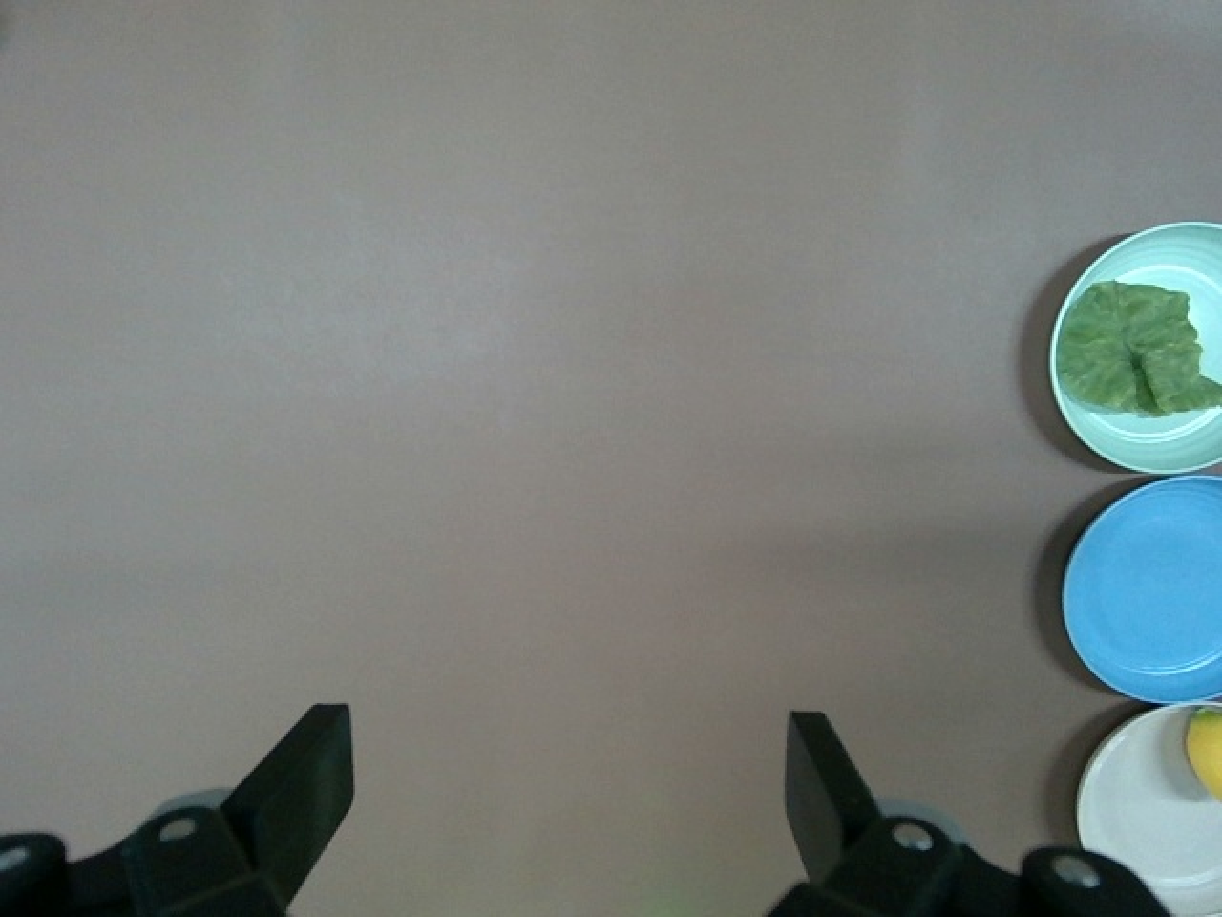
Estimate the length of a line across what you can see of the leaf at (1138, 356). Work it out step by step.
Physical size: about 10.4 cm
Edges: (1138, 285), (1138, 413)
Size in pixels = 413 - 285 = 128 px
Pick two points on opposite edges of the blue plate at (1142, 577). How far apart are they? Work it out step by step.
Physical size: about 18.7 cm
Edges: (1142, 488), (1142, 700)
Size in pixels = 700 - 488 = 212 px
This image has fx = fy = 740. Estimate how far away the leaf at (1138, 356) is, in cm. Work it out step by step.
Depth = focal length * physical size / size in pixels = 740 * 10.4 / 128 = 60.1 cm
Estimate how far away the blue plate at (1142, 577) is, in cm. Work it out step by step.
Depth = focal length * physical size / size in pixels = 740 * 18.7 / 212 = 65.3 cm
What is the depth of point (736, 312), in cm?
61.6
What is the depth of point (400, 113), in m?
0.602
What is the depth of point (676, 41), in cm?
58.9
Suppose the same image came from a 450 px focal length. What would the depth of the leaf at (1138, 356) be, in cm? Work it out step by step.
Depth = focal length * physical size / size in pixels = 450 * 10.4 / 128 = 36.6 cm
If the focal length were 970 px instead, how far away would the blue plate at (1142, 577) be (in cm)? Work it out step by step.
Depth = focal length * physical size / size in pixels = 970 * 18.7 / 212 = 85.6 cm
